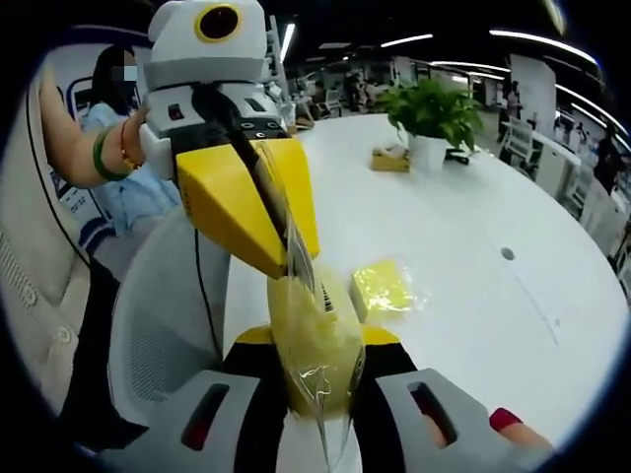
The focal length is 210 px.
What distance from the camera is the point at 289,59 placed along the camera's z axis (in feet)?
13.05

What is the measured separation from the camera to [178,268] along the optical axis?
32.7cm

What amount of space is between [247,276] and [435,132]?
0.66 m

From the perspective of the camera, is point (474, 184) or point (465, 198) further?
point (474, 184)

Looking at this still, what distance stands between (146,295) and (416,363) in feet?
1.36

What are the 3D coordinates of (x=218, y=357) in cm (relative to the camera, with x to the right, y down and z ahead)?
(-17.0, 21.5, 28.5)

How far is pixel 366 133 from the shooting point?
1.08 meters

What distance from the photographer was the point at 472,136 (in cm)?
49.2

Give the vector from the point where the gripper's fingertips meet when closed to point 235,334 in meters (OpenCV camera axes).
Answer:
(-0.146, 0.112, 0.168)

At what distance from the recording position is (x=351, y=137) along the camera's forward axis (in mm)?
1043

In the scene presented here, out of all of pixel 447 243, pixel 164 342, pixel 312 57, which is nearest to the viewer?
pixel 164 342

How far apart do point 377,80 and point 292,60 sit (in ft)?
7.35

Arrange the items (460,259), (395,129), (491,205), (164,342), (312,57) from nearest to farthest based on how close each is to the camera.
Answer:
(164,342) < (460,259) < (491,205) < (395,129) < (312,57)

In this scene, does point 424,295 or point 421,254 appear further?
point 421,254

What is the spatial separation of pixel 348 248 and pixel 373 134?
2.951ft

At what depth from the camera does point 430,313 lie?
275 millimetres

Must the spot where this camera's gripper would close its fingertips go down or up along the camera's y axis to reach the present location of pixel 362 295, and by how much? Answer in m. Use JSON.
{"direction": "down", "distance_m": 0.033}

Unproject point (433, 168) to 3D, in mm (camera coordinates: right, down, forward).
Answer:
(401, -221, 616)

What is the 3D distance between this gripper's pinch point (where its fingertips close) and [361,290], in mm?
171

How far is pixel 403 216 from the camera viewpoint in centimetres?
46.7

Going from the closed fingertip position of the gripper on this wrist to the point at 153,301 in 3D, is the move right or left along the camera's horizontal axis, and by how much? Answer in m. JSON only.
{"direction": "left", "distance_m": 0.271}

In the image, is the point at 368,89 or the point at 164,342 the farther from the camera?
the point at 368,89

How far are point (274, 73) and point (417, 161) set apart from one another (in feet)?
6.71

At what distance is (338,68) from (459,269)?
18.807ft

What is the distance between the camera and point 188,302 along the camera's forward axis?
0.31m

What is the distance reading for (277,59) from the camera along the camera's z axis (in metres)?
1.63

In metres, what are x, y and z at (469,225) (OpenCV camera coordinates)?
(0.367, -0.019, 0.404)
